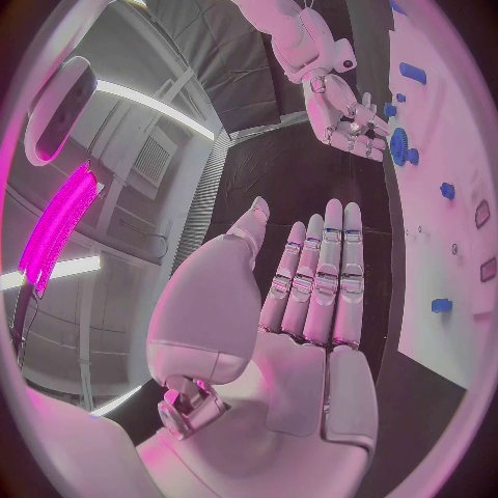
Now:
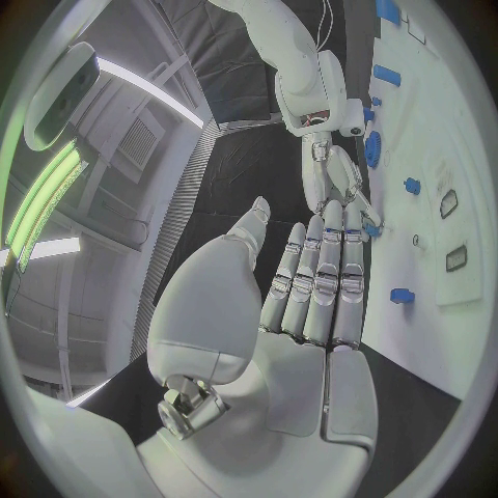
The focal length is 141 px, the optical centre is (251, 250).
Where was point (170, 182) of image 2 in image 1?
[186, 195]
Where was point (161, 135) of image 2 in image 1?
[173, 151]
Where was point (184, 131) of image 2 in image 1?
[195, 144]
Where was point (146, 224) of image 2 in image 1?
[165, 238]
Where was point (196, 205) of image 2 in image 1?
[213, 217]
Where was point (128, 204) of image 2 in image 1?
[145, 221]
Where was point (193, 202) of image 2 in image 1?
[210, 214]
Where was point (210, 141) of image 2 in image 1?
[222, 151]
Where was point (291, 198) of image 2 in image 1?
[309, 201]
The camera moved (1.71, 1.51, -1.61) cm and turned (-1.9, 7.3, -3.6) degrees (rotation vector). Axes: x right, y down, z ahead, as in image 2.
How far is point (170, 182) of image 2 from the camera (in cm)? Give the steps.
In image 1: (186, 195)
Lens distortion: too large to triangulate
Depth ~ 157.6 cm
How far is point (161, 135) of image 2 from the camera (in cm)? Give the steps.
In image 1: (173, 151)
Lens distortion: too large to triangulate
Depth ~ 170.3 cm
